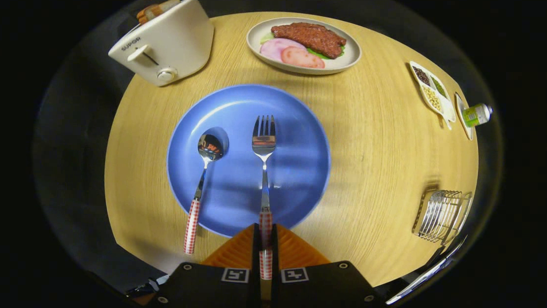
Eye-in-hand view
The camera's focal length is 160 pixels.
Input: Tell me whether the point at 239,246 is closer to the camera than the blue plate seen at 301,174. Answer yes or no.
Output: yes
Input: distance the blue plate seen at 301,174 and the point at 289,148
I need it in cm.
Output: Roughly 4 cm in a straight line.
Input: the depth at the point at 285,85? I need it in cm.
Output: Its depth is about 22 cm.
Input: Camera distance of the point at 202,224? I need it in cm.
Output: 17 cm from the camera.
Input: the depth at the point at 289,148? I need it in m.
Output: 0.20 m, roughly.
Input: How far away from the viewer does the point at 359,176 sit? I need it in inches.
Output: 8 in from the camera.
